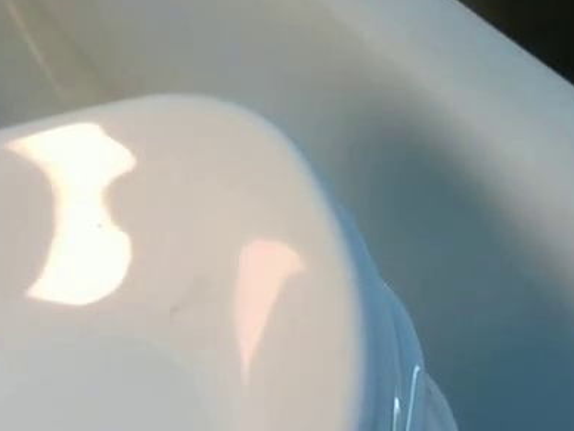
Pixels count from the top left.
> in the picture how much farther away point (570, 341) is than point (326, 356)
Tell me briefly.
The camera's distance to point (570, 341) is greater than its distance to point (326, 356) by 3.4 centimeters.
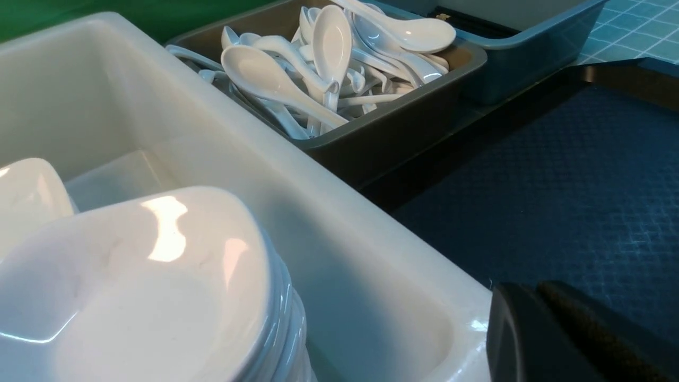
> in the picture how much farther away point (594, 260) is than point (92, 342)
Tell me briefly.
The camera's distance to point (594, 260) is greater than its distance to point (92, 342) by 16.0 centimeters.
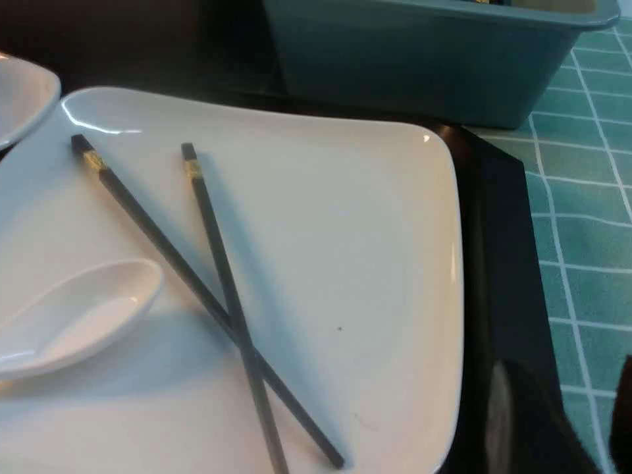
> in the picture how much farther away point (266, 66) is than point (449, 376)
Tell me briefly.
The camera's distance to point (266, 66) is greater than its distance to point (449, 376) by 22.3 centimeters.
